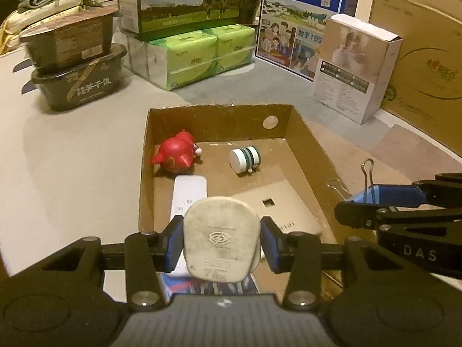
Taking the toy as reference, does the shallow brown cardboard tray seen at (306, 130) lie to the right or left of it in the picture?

Right

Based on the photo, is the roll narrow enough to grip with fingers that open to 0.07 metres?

Yep

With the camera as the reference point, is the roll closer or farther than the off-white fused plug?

Farther

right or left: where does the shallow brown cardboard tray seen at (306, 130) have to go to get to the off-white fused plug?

Left

